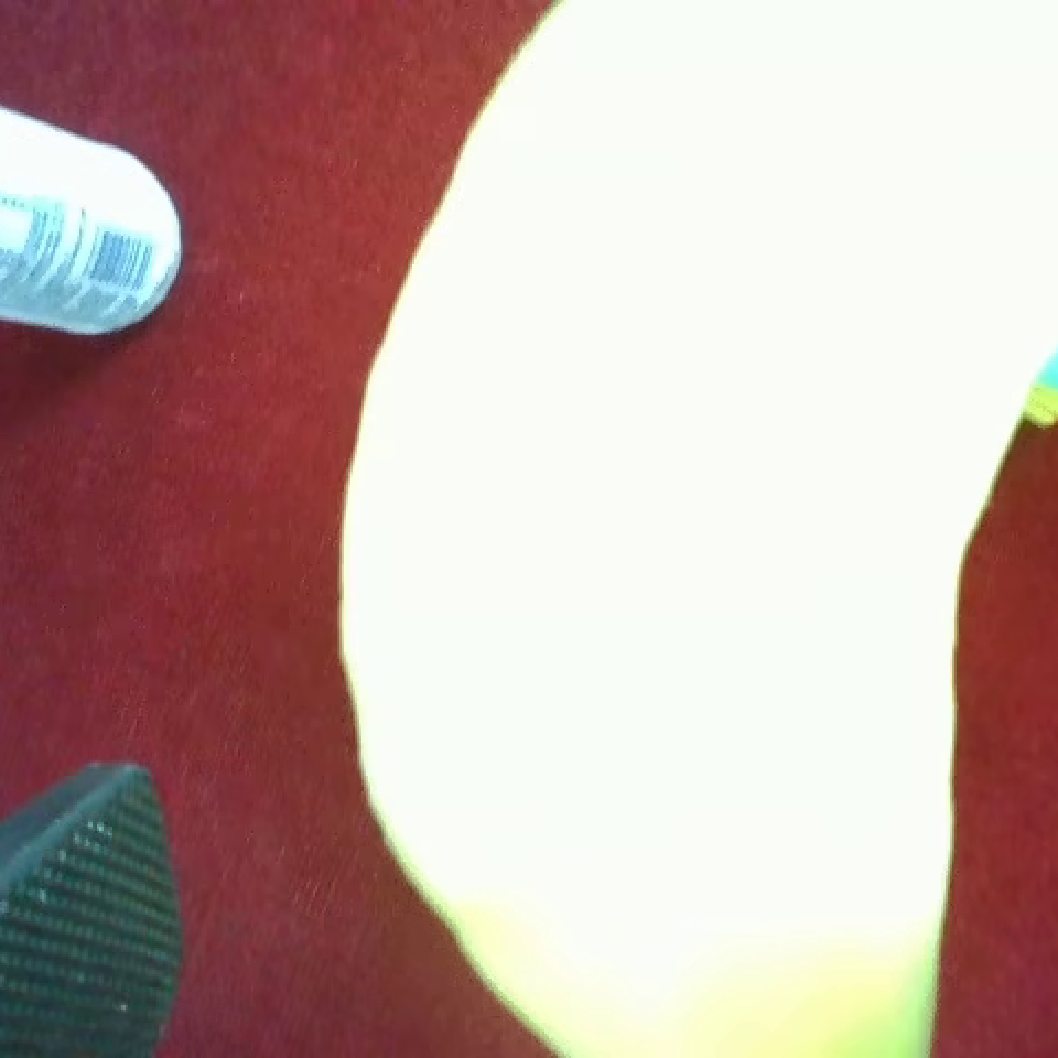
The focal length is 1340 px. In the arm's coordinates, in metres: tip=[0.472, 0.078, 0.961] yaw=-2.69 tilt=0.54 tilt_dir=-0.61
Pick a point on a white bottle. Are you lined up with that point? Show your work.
White bottle: pixel (76, 232)
Spot straight below the gripper: (948, 684)
Offset right in the image ≈ -0.195 m
Offset up in the image ≈ 0.114 m
Image right, in the arm's axes = (cos(yaw), sin(yaw)) = (cos(-2.69), sin(-2.69)) = (-0.900, -0.436)
Image up, in the arm's axes = (-sin(yaw), cos(yaw)) = (0.436, -0.900)
Move = offset right * image right + offset up * image up = -0.195 * (-0.900, -0.436) + 0.114 * (0.436, -0.900) = (0.225, -0.018) m
Goal = tip + move = (0.472, 0.078) + (0.225, -0.018) = (0.697, 0.060) m
Length of the move = sqrt(0.225^2 + (-0.018)^2) = 0.226 m
Lined up (within 0.02 m)? 0.226 >= 0.02, so no
